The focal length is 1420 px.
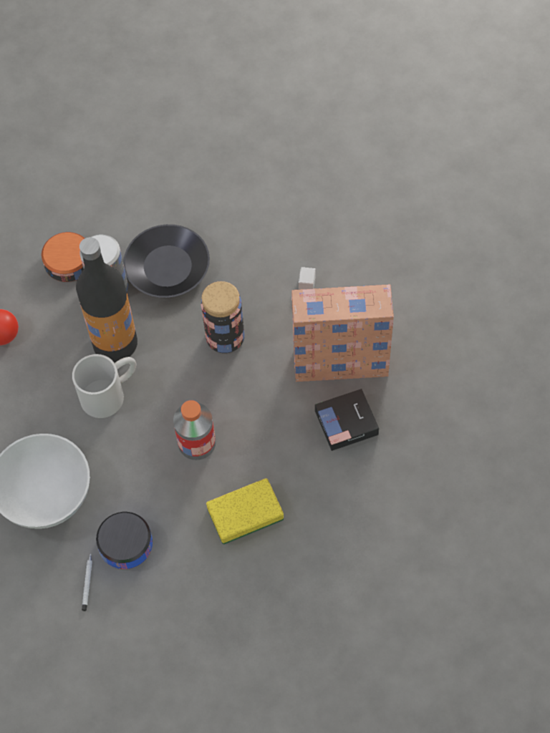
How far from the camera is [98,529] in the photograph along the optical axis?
220.5 cm

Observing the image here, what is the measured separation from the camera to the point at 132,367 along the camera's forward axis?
7.622 ft

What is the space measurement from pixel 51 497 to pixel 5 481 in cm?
7.6

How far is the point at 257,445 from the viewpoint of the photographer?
2.30 m

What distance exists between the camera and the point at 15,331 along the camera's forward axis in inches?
93.43

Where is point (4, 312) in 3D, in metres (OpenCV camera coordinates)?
(-0.450, -0.090, 2.370)

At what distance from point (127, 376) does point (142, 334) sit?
0.10 metres

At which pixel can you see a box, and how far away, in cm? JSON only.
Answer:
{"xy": [346, 419], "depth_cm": 228.6}

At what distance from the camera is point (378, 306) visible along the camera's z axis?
2185 mm

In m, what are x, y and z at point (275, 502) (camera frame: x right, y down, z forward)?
(0.001, 0.213, 2.224)

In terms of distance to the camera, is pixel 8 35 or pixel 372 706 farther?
pixel 8 35

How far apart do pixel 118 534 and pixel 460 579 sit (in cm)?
53.0

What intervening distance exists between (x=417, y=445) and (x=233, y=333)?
1.150 feet

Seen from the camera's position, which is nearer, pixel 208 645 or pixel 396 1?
pixel 208 645

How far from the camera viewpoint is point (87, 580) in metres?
2.19

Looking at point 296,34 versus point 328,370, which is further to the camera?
point 296,34

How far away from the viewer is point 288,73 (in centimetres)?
265.3

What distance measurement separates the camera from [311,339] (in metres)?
2.23

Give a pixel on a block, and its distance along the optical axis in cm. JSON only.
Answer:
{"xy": [306, 278], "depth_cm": 240.8}
